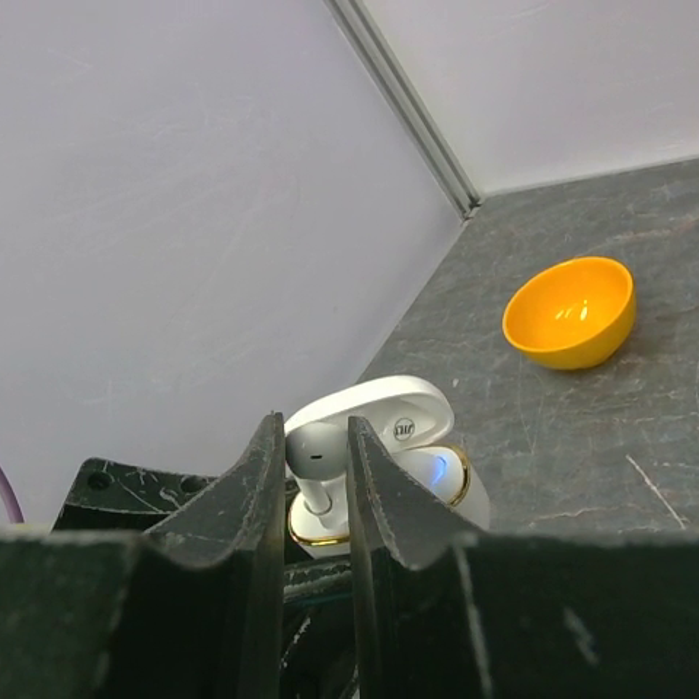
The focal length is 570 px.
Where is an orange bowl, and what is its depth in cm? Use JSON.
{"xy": [568, 319], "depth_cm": 51.6}
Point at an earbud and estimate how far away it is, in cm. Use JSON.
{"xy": [316, 444], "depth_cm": 14.8}
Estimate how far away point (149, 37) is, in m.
0.611
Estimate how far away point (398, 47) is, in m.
0.760
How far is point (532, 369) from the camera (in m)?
0.540
